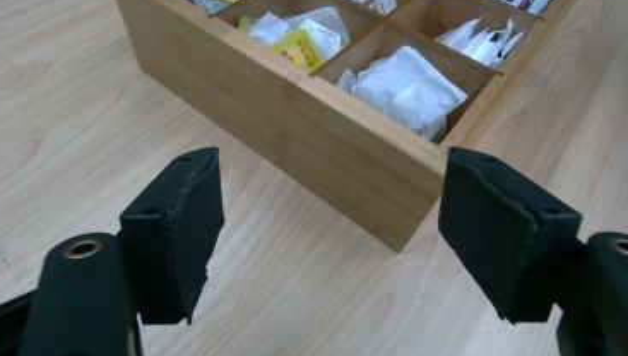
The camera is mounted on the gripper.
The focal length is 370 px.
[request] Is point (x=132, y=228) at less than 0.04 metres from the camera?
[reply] No
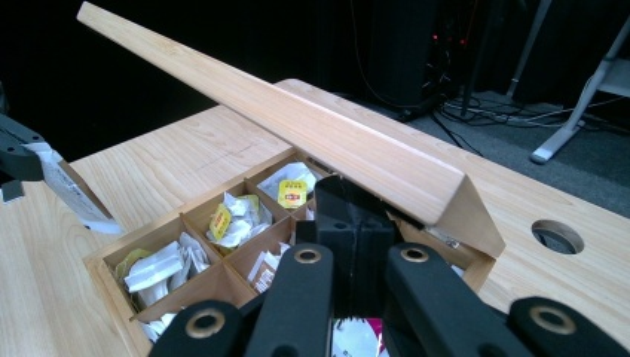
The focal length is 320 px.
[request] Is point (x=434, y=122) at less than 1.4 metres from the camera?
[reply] No
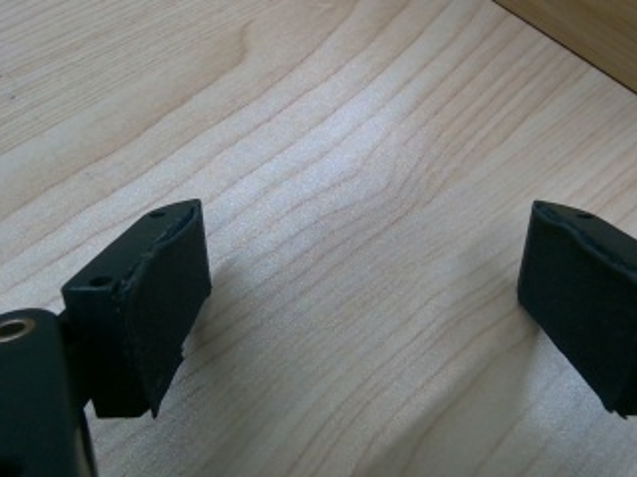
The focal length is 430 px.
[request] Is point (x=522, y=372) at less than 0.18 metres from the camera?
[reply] Yes
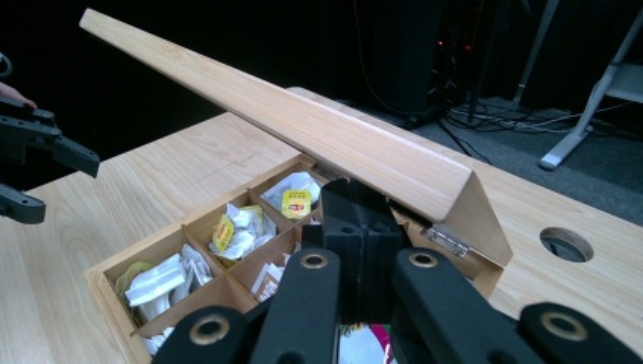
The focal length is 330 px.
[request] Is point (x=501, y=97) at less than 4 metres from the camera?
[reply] Yes
